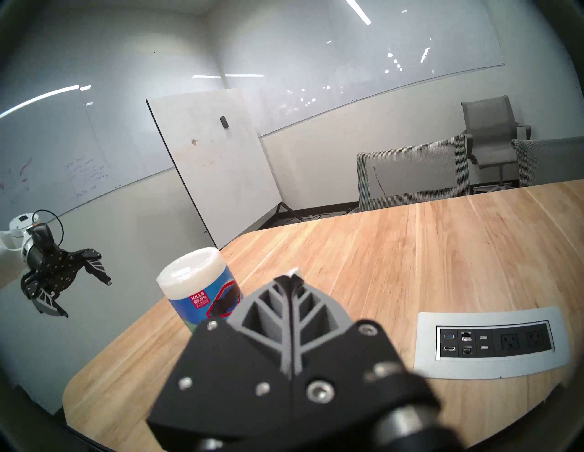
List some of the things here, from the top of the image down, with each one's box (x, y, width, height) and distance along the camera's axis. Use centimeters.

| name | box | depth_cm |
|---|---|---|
| wall-mounted whiteboard | [208, 0, 296, 135] | 223.2 |
| white rolling whiteboard | [148, 89, 134, 160] | 211.0 |
| gray mesh office chair | [461, 95, 70, 98] | 155.4 |
| gray mesh office chair | [357, 135, 113, 77] | 78.4 |
| disinfecting wipes canister | [156, 247, 86, 84] | 30.9 |

